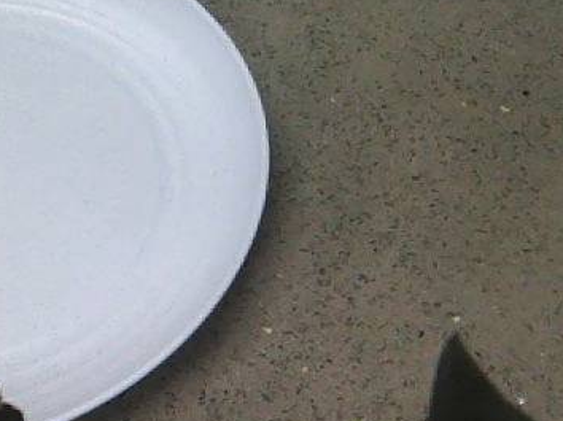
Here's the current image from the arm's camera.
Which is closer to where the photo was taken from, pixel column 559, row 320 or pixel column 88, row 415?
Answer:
pixel column 88, row 415
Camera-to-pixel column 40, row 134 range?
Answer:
12.0 in
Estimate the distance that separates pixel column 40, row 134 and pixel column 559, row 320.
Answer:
8.2 in
